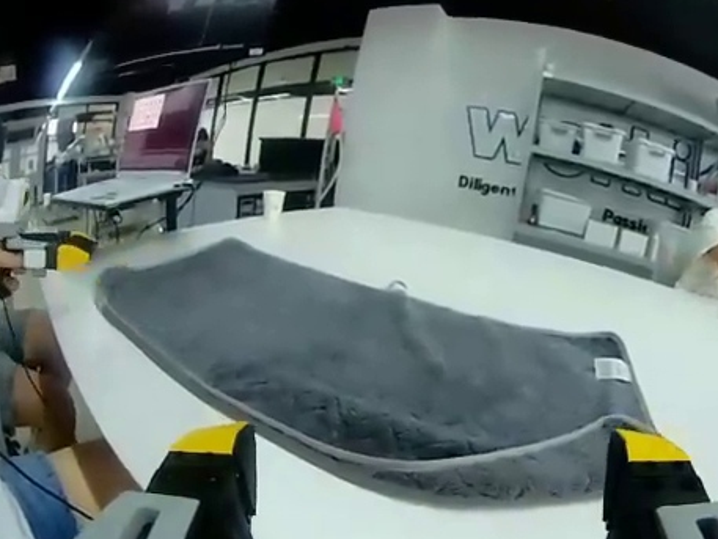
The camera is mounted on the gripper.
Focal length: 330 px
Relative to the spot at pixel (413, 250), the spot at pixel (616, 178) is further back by 125.0cm.
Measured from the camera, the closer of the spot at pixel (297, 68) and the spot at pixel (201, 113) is the spot at pixel (201, 113).
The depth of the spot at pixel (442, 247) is 89.4cm.
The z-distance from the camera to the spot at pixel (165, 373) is 27.5cm.
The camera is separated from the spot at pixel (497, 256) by 85.9cm.
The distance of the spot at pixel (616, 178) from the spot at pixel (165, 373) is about 301.1cm.
